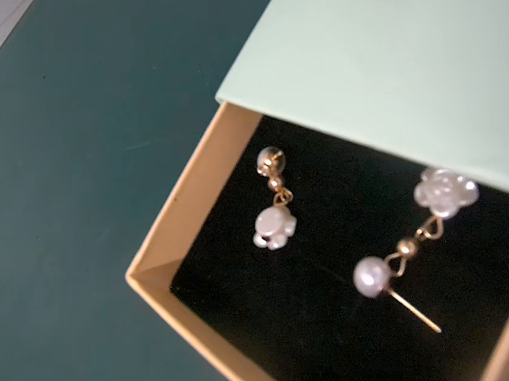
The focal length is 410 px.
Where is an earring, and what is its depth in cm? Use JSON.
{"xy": [273, 221], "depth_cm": 11.7}
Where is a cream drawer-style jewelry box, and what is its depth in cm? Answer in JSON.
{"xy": [463, 37], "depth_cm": 8.8}
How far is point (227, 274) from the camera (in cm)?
12.5
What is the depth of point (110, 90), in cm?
23.6
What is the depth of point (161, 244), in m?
0.127
